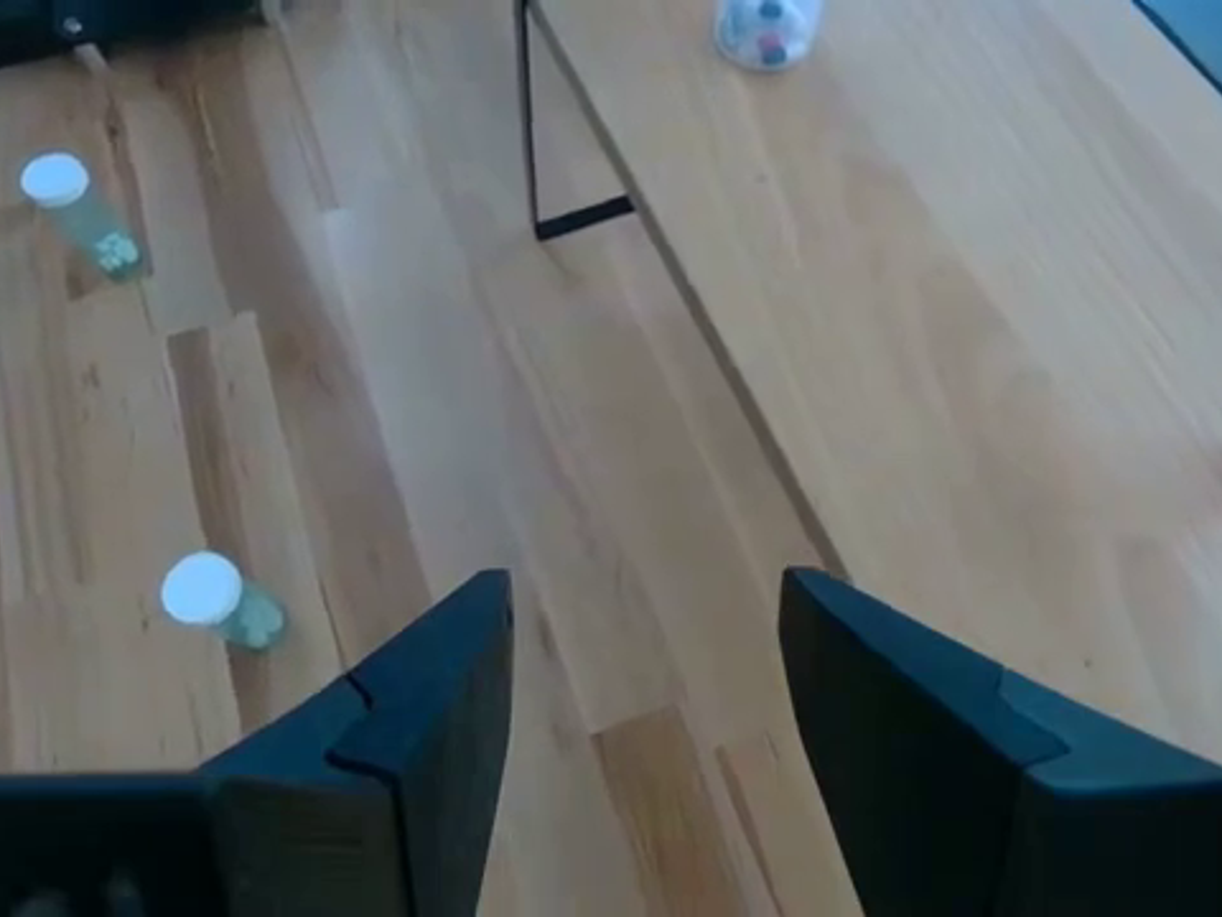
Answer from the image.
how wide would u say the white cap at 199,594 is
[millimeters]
26 mm
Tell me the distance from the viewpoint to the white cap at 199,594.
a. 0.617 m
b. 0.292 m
b.
